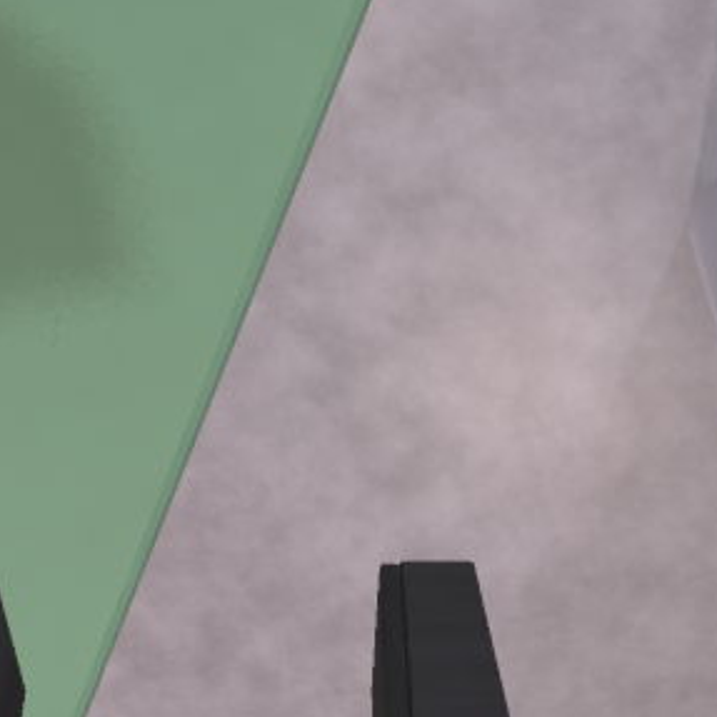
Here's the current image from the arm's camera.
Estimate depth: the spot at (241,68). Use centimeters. about 25.4 cm
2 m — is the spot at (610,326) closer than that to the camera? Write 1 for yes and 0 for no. 1
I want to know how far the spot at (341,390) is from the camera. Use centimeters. about 129.0 cm
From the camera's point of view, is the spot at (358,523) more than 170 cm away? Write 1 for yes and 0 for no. 0
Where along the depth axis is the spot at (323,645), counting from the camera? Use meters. about 1.416 m
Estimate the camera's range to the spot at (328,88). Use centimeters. about 25.5 cm
